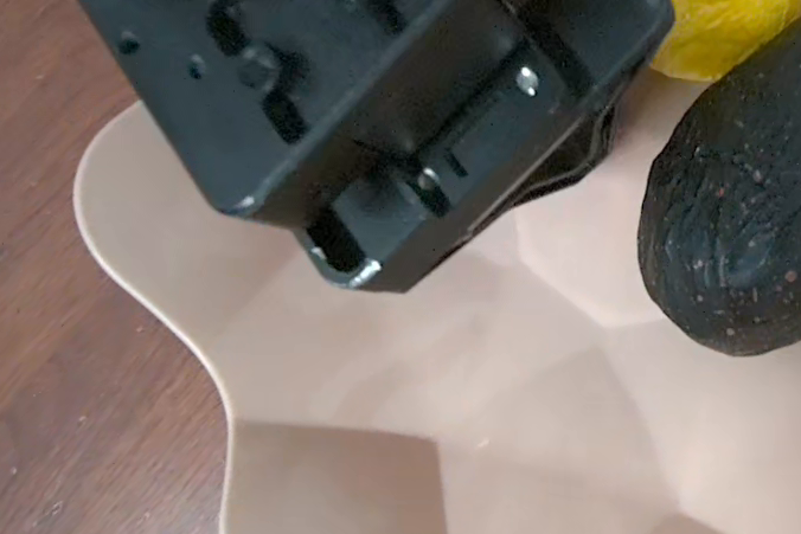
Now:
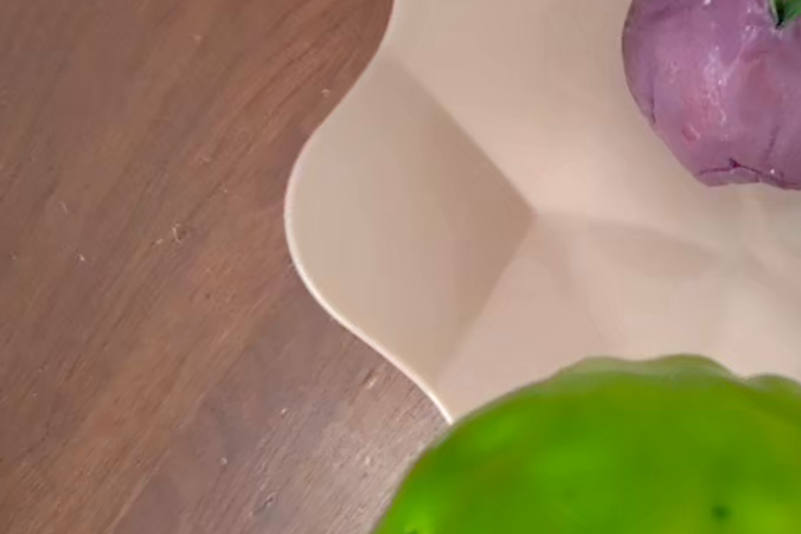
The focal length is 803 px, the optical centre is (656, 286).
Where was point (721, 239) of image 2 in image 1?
[493, 251]
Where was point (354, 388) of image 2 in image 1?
[155, 394]
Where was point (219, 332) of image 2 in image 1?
[24, 345]
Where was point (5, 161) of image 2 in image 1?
out of view
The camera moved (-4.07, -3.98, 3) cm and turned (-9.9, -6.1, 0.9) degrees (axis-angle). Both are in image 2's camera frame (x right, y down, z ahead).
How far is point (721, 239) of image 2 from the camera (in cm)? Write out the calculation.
Same point in image 1: (493, 251)
Lens distortion: small
Corrected for the turn = (493, 251) rotated by (9.9, 6.1, -0.9) degrees = (576, 113)
Parallax in x = 576 - 721 = -145 px
Pixels from centre = 576 - 656 = -80 px
Depth = (focal length * move right - pixels from centre * move ahead) / parallax = (803 * (-4.07) - (-80) * 3) / (-145) = (-3268.21 - (-240)) / (-145) = -3028.21 / (-145) = 20.9 cm
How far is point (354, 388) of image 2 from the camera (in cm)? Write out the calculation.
Same point in image 1: (155, 394)
Lens distortion: small
Corrected for the turn = (155, 394) rotated by (9.9, 6.1, -0.9) degrees = (271, 259)
Parallax in y = 259 - 388 = -129 px
Pixels from centre = 259 - 286 = -27 px
Depth = (focal length * move down - pixels from centre * move ahead) / parallax = (803 * (-3.98) - (-27) * 3) / (-129) = (-3195.94 - (-81)) / (-129) = -3114.94 / (-129) = 24.1 cm
